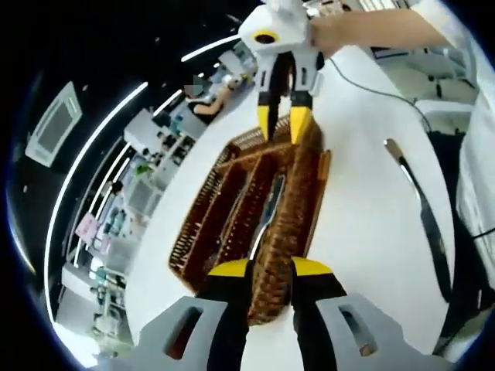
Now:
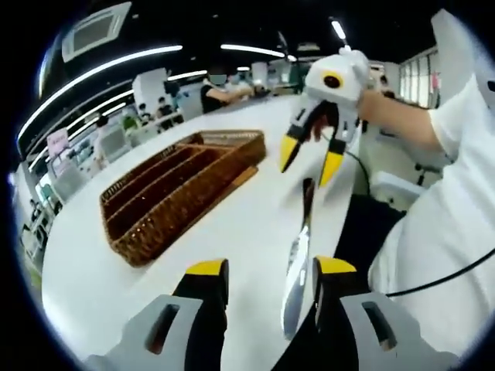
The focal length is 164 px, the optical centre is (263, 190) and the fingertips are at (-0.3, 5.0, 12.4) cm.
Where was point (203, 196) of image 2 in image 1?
[301, 211]
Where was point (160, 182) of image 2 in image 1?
[237, 220]
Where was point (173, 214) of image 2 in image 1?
[285, 250]
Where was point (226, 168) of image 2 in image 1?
[304, 166]
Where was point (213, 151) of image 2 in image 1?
[270, 155]
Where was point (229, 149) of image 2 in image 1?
[290, 144]
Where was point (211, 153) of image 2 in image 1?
[269, 158]
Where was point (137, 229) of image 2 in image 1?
[261, 293]
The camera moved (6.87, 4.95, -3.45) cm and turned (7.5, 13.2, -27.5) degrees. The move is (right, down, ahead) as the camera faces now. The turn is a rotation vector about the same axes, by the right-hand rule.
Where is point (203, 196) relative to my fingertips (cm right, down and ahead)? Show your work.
Match in image 1: (301, 211)
Lens distortion: small
Without the rotation = (301, 211) rotated by (-7.5, -13.2, 27.5) degrees = (245, 239)
Disparity in y = 239 - 196 = 43 px
Pixels from centre = 239 - 190 = 49 px
Depth = (focal length * move down - pixels from centre * move ahead) / disparity = (164 * 4.95 - 49 * (-3.45)) / 43 = (811.8 - (-169.05)) / 43 = 980.85 / 43 = 22.8 cm
Right of the camera ~ -8.7 cm
Down from the camera ~ 0.9 cm
Offset = (right, down, depth) - fingertips = (-8.7, 0.9, 22.8) - (-0.3, 5.0, 12.4) = (-8.4, -4.1, 10.4) cm
If I closed now, would that point be between the fingertips? no
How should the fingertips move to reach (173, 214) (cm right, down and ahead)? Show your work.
Match in image 1: (285, 250)
Lens distortion: large, but it has little effect on this depth
Without the rotation = (285, 250) rotated by (-7.5, -13.2, 27.5) degrees = (211, 271)
Disparity in y = 271 - 214 = 57 px
Pixels from centre = 271 - 190 = 81 px
Depth = (focal length * move down - pixels from centre * move ahead) / disparity = (164 * 4.95 - 81 * (-3.45)) / 57 = (811.8 - (-279.45)) / 57 = 1091.25 / 57 = 19.1 cm
Right of the camera ~ -11.8 cm
Down from the camera ~ 3.1 cm
Offset = (right, down, depth) - fingertips = (-11.8, 3.1, 19.1) - (-0.3, 5.0, 12.4) = (-11.5, -1.9, 6.7) cm
If I closed now, would that point be between the fingertips? no
